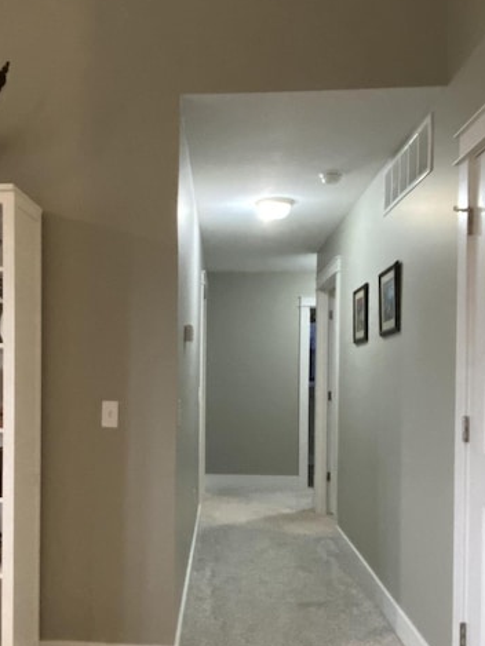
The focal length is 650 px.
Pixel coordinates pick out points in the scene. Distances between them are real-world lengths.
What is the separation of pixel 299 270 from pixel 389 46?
455 cm

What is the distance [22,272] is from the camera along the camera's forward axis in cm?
235

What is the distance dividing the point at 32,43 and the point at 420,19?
60.6 inches

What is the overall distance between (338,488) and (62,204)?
125 inches

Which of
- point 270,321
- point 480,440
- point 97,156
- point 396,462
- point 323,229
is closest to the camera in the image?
point 480,440

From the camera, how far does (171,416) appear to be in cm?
257

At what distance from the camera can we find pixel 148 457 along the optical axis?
2.55 meters

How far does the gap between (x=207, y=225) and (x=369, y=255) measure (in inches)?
57.0

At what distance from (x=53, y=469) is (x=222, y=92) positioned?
65.1 inches

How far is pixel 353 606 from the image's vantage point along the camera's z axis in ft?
11.1

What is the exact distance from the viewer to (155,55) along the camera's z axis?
2.69 m

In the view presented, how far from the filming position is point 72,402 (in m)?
2.56

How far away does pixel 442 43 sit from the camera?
2.74m

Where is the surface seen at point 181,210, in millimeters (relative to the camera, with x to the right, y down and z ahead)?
(-277, -487, 2893)

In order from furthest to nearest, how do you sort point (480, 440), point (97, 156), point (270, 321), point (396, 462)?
point (270, 321), point (396, 462), point (97, 156), point (480, 440)

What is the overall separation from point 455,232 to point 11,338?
64.9 inches

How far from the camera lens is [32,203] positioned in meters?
2.46

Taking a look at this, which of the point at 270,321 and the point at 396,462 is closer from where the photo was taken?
the point at 396,462

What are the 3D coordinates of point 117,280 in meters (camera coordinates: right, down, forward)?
(-0.51, -0.17, 2.61)

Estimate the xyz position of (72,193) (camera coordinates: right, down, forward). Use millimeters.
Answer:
(-695, -519, 2634)

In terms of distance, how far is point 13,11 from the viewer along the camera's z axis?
2694mm

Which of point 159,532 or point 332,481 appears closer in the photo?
point 159,532
